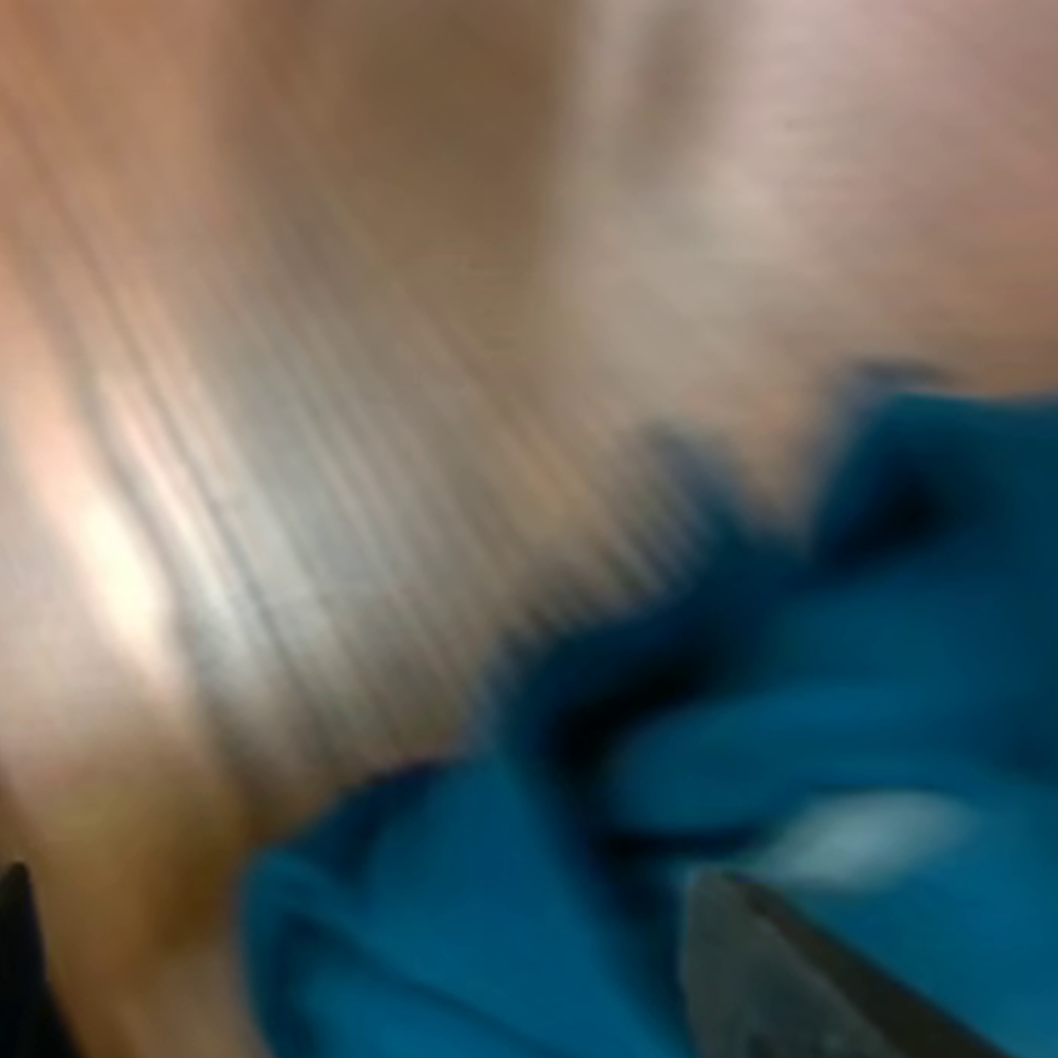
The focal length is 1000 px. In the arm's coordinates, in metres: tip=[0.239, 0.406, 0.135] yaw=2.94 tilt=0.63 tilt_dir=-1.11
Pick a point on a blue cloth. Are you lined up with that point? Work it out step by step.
Blue cloth: at (1050, 639)
Going straight down, the gripper lands at: (636, 742)
Offset right in the image ≈ 0.077 m
Offset up in the image ≈ 0.023 m
Image right, in the arm's axes = (cos(yaw), sin(yaw)) = (cos(2.94), sin(2.94)) = (-0.980, 0.200)
Image up, in the arm's axes = (-sin(yaw), cos(yaw)) = (-0.200, -0.980)
Move = offset right · image right + offset up · image up = 0.077 · (-0.980, 0.200) + 0.023 · (-0.200, -0.980) = (-0.080, -0.007) m
Target = tip + move = (0.239, 0.406) + (-0.080, -0.007) = (0.159, 0.399) m
Distance to move = √((-0.080)² + (-0.007)²) = 0.080 m
Lined up (within 0.02 m)? 0.080 ≥ 0.02, so no
